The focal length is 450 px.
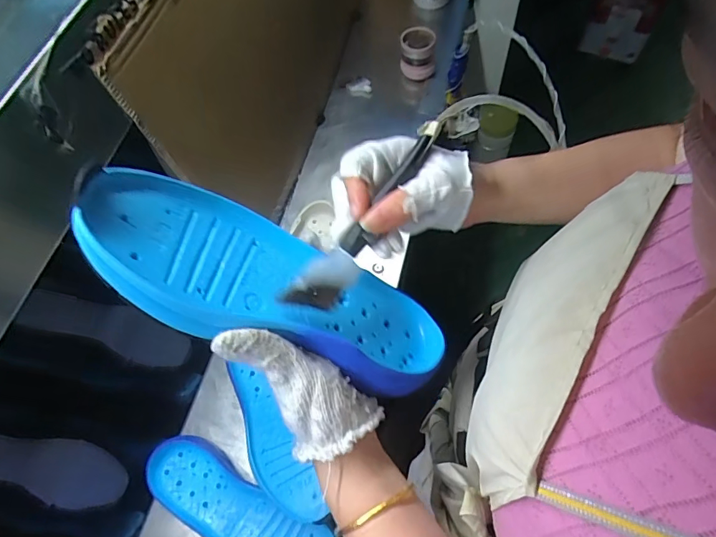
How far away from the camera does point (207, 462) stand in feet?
1.95

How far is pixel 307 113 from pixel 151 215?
3.944 feet

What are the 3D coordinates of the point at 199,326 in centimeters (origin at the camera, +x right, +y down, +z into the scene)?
(-9.1, 3.4, 27.6)

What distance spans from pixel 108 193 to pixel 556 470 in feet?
0.91

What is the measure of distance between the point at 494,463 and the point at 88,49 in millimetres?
416

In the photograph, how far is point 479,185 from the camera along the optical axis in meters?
0.32

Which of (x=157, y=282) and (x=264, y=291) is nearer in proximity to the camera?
(x=157, y=282)

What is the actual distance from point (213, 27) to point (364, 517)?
111.1 cm

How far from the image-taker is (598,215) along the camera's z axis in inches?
10.94

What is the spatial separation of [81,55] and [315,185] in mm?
432

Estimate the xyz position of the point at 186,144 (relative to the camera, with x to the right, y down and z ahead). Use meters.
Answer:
(-0.563, -0.413, 1.577)

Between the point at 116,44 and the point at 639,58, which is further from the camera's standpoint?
the point at 639,58

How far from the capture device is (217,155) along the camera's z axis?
1.61 metres

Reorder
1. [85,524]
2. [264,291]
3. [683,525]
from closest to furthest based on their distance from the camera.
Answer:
[683,525], [264,291], [85,524]

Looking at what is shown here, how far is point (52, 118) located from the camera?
35.1 centimetres

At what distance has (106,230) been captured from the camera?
0.26 meters

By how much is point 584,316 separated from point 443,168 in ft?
0.45

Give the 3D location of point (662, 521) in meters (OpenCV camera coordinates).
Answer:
(0.115, 0.096, 0.162)

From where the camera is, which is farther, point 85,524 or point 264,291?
point 85,524

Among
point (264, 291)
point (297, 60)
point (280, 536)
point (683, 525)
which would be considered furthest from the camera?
point (297, 60)

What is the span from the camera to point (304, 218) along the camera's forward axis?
70.9cm

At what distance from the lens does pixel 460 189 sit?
303mm

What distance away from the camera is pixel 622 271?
0.775ft
